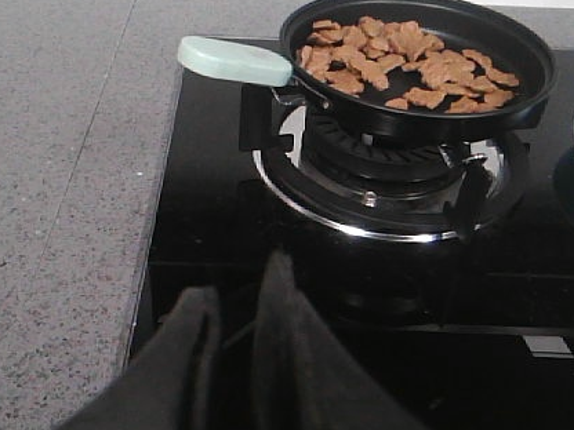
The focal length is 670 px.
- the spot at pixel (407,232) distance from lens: 15.7 in.
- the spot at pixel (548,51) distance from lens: 16.2 in.
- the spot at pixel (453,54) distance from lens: 17.7 in.
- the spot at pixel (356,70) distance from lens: 16.4 in.
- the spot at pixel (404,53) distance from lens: 17.5 in.
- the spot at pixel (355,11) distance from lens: 18.4 in.
